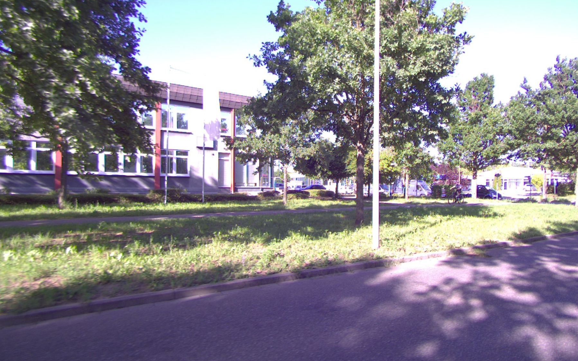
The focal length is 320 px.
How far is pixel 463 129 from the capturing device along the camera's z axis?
1205 inches

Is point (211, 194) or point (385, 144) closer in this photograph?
point (385, 144)

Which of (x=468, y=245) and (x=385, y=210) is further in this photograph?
(x=385, y=210)

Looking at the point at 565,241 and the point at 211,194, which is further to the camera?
the point at 211,194

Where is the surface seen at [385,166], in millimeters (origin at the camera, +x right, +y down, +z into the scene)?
(8138, -1164, 26663)

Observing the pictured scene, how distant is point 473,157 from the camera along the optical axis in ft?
107

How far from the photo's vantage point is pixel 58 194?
1711cm

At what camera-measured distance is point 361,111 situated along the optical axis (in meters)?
11.1

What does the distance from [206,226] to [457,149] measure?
2958 cm

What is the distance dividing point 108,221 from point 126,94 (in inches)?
234

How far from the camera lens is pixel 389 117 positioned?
11.2 meters

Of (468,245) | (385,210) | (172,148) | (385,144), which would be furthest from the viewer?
(172,148)

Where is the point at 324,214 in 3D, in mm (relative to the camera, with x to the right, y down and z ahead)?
(1486, 1383, 13377)

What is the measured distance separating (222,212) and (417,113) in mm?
9141

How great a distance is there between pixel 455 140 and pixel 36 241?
37.1 m

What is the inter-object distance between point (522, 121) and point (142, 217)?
25703mm

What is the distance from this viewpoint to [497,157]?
32.5m

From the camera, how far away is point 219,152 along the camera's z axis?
87.8 ft

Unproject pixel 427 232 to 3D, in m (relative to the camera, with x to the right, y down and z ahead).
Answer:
(4.01, 1.45, 9.13)

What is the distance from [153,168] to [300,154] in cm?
1195

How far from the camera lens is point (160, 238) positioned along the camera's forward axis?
8.05 meters

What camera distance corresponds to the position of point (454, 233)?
9.29m

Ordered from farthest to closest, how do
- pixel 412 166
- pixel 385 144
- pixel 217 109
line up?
pixel 412 166 → pixel 217 109 → pixel 385 144
